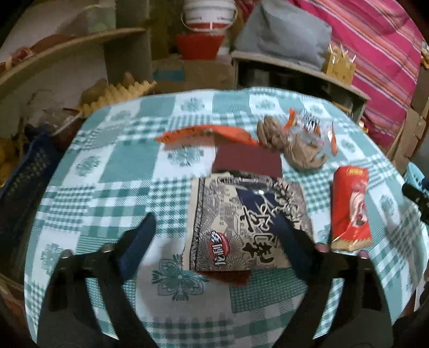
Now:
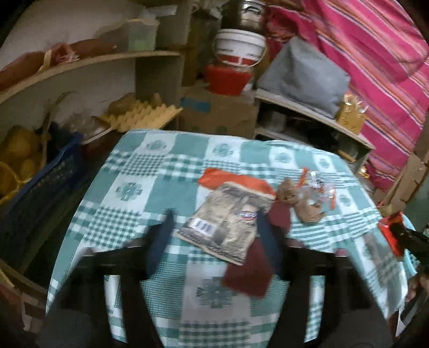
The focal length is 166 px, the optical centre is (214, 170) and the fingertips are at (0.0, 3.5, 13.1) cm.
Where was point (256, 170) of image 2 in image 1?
[232, 118]
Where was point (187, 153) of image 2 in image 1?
[151, 115]
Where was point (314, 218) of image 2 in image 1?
[312, 162]
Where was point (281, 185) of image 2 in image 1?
[261, 125]
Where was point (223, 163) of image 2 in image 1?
[191, 117]
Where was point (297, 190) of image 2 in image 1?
[284, 131]
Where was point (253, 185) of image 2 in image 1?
[229, 133]
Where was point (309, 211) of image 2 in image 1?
[303, 153]
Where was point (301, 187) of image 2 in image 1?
[289, 128]
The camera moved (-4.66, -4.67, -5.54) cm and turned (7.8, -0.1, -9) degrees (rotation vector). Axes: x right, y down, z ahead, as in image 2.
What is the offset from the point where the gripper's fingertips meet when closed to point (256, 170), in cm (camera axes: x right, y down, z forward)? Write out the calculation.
Same point in image 1: (232, 118)
Lens distortion: small
With the camera's turn undone = (232, 118) rotated by (-7.8, 0.1, 9) degrees = (238, 145)
Shift in y = 145 - 170 = -25 px
Pixels from centre = 145 - 170 = -25 px
Depth = (focal length × move down - pixels from centre × move ahead) / shift = (166 × (-4.67) - (-25) × (-5.54)) / (-25) = (-775.22 - 138.5) / (-25) = -913.72 / (-25) = 36.5 cm
Right of the camera ≈ 9.4 cm
Down from the camera ≈ -0.1 cm
From the fingertips = (right, down, depth) - fingertips = (9.4, -0.1, 36.5) - (0.0, 3.5, 13.1) = (9.4, -3.6, 23.4) cm
Would closing now pinch that exact spot? no
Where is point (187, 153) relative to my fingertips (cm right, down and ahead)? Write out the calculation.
Same point in image 1: (151, 115)
Lens distortion: too large to triangulate
Depth by eye ≈ 36.3 cm
Right of the camera ≈ -6.1 cm
Down from the camera ≈ -3.8 cm
From the fingertips = (right, down, depth) - fingertips = (-6.1, -3.8, 36.3) - (0.0, 3.5, 13.1) = (-6.1, -7.3, 23.2) cm
Would closing now pinch that exact spot? no
